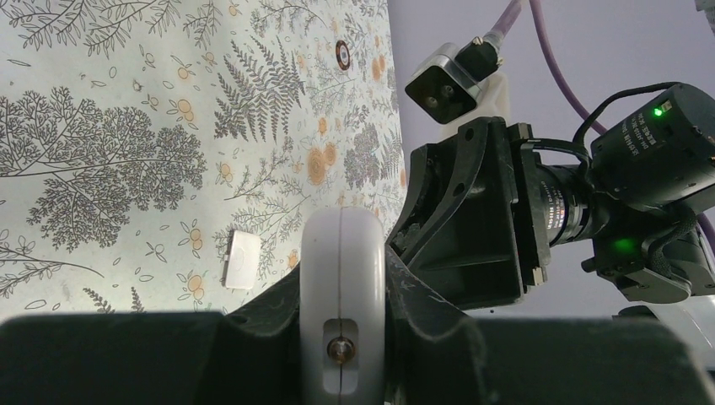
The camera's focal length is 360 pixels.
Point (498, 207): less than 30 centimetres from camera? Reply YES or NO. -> YES
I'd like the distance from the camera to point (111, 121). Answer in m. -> 0.217 metres, roughly.
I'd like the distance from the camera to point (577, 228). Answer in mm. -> Roughly 232 millimetres from the viewpoint.
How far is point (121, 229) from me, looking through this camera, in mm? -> Roughly 223 millimetres from the viewpoint.
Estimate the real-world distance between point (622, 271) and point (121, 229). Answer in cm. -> My estimate is 33.2 centimetres.
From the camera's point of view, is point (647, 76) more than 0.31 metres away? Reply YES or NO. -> YES
